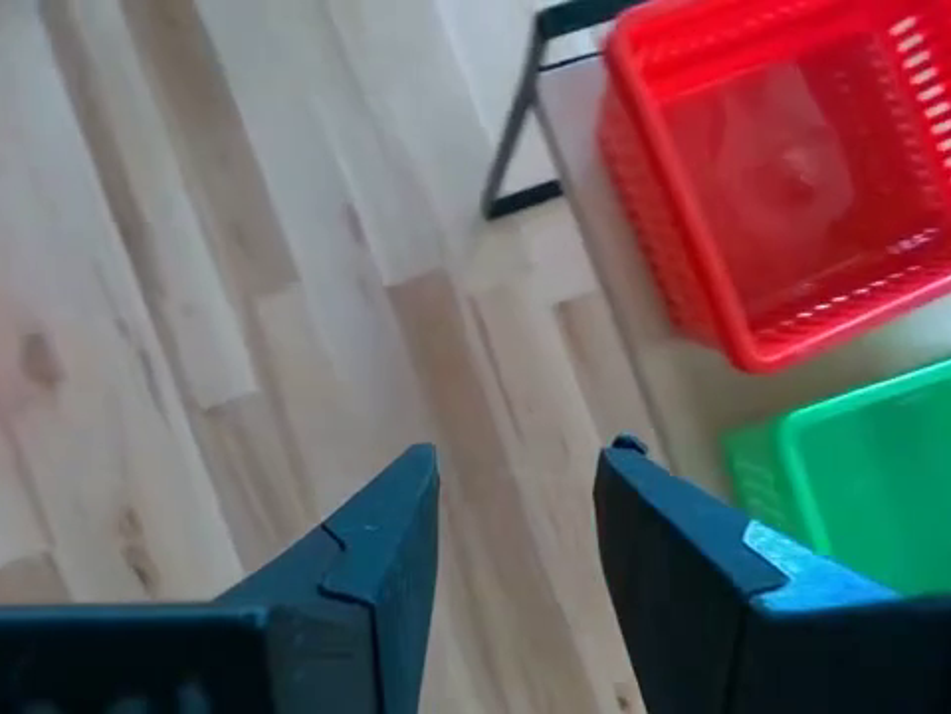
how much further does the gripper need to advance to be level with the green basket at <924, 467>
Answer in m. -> roughly 0.135 metres
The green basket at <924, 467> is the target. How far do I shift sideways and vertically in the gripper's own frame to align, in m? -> 0.181 metres to the right; 0.078 metres down
